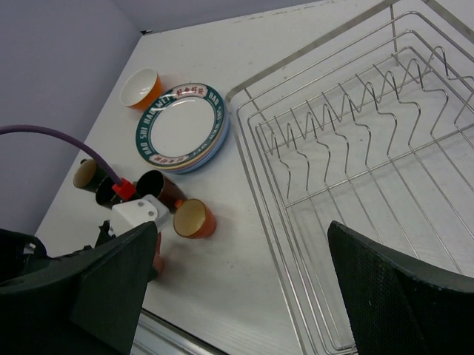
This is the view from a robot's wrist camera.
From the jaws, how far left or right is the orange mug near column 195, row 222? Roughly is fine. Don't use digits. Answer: seventy-four millimetres to the left
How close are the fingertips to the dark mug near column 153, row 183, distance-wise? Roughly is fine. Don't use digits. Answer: four hundred two millimetres
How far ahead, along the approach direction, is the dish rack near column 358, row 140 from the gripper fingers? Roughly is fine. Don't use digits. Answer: two hundred fifty-three millimetres
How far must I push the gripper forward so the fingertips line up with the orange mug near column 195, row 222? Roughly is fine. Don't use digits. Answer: one hundred sixty-two millimetres
